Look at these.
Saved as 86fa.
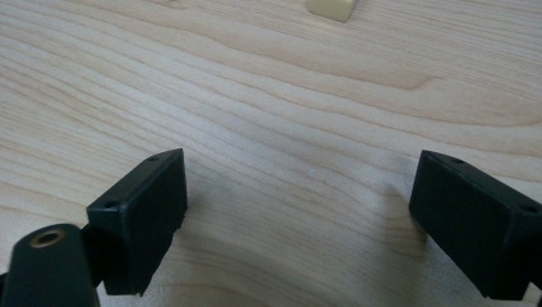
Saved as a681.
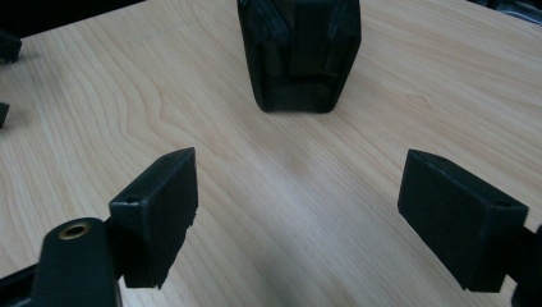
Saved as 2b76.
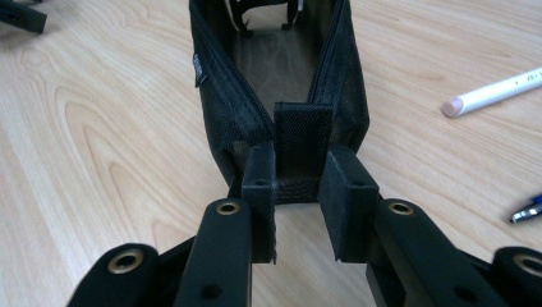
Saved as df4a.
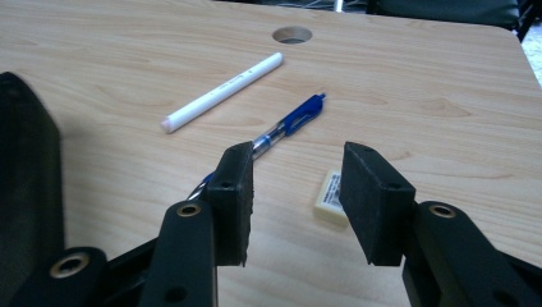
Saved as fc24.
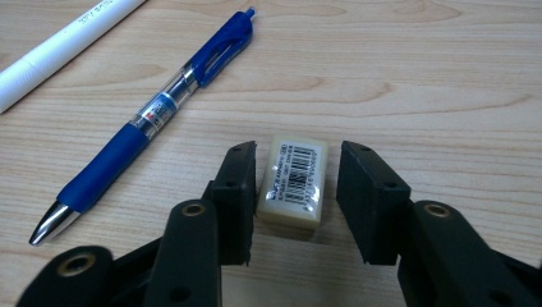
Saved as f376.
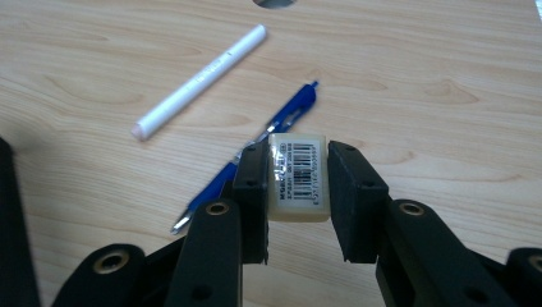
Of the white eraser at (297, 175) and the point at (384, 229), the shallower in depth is the point at (384, 229).
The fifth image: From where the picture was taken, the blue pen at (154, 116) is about 12.0 cm away.
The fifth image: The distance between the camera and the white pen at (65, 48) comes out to 14.5 cm.
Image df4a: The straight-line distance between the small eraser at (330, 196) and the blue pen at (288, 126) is 7.3 cm.
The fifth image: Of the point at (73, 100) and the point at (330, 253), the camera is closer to the point at (330, 253).
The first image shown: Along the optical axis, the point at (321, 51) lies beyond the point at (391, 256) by 4.0 cm.
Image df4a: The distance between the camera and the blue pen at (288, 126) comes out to 21.9 cm.
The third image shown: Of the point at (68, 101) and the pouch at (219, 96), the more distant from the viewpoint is the point at (68, 101).
